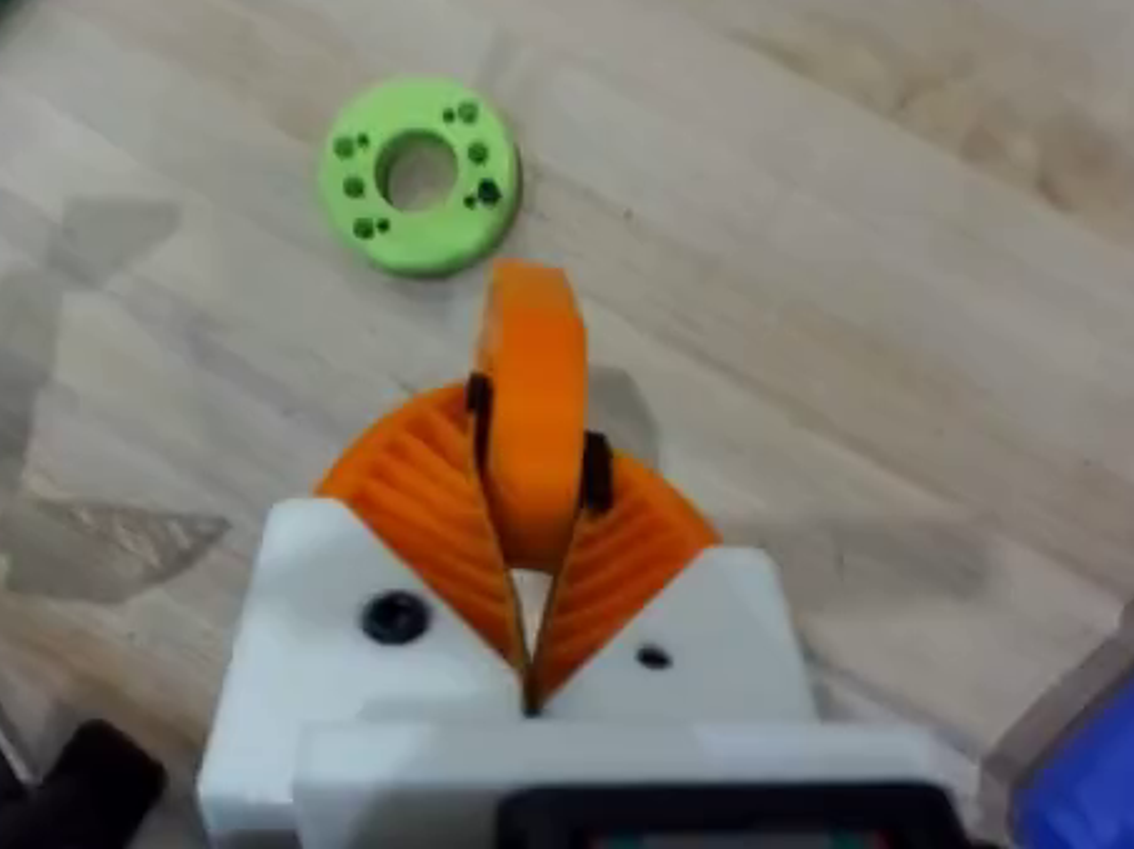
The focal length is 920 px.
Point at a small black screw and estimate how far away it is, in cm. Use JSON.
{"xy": [394, 622], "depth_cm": 14.2}
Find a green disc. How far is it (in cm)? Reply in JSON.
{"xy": [434, 239], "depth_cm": 40.1}
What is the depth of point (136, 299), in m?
0.431
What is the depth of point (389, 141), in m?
0.410
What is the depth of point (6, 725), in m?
0.414
